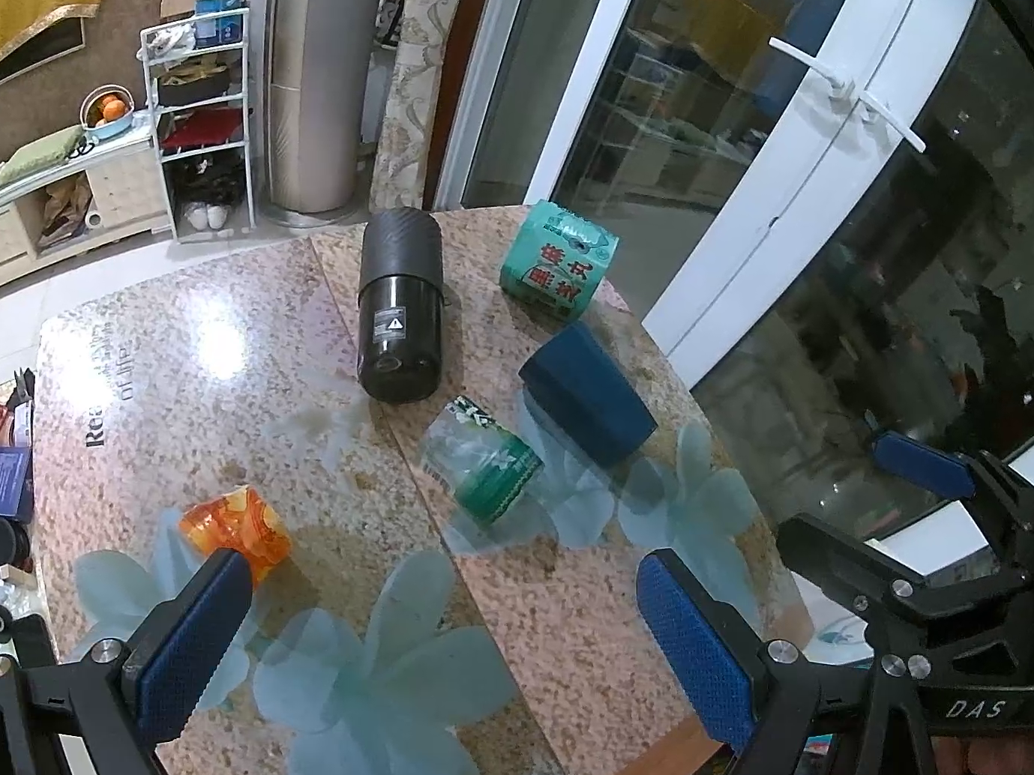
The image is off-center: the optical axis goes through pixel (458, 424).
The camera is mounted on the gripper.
(1) Suppose the camera sits at the origin with axes x right, y down, z forward. Where, in mm, is the black cylinder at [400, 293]?
Solution: (-41, -101, 354)
(2) What would the coordinates of the orange packet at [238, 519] be in the camera's reference frame (x right, y down, z forward), in mm?
Solution: (-131, 61, 256)
